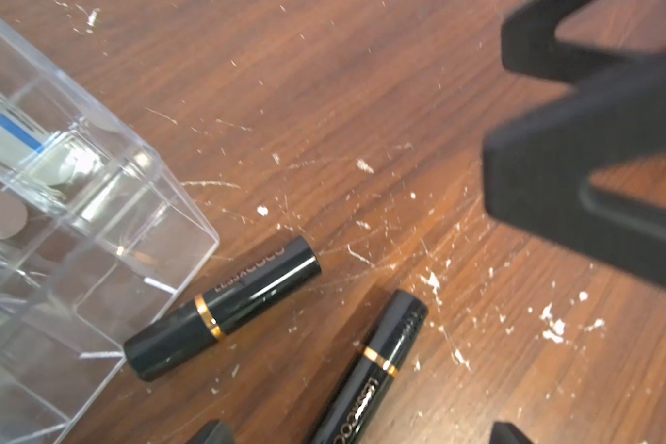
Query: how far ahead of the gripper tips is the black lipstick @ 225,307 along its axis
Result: about 4.5 cm
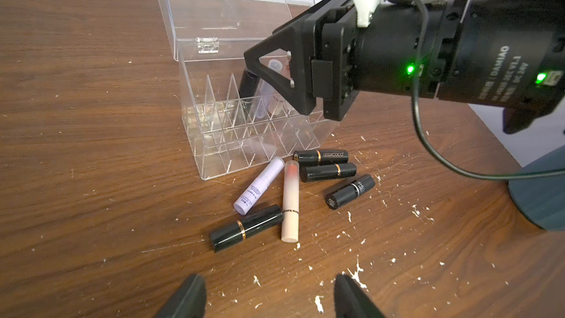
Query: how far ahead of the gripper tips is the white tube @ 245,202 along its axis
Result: about 13.0 cm
